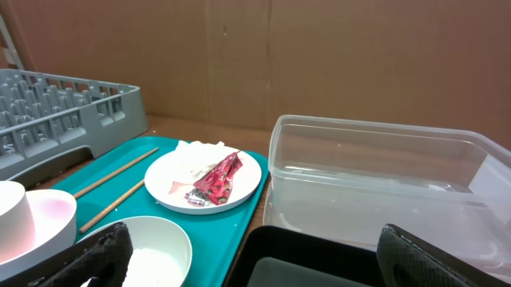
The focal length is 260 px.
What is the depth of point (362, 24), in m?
0.494
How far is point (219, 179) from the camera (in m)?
0.412
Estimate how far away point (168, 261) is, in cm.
28.6
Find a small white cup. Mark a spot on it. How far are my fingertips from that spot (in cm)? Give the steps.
Where the fingertips would meet: pixel (252, 237), depth ~ 9.5 cm
Small white cup: pixel (12, 223), depth ~ 23.6 cm
Ahead = object depth - fingertip depth = 23.6 - 9.5 = 14.1 cm
Right of the fingertips ~ -22.2 cm
Down from the fingertips ~ 4.0 cm
Straight-line distance = sqrt(ahead**2 + right**2 + down**2) = sqrt(14.1**2 + (-22.2)**2 + 4.0**2) = 26.6 cm
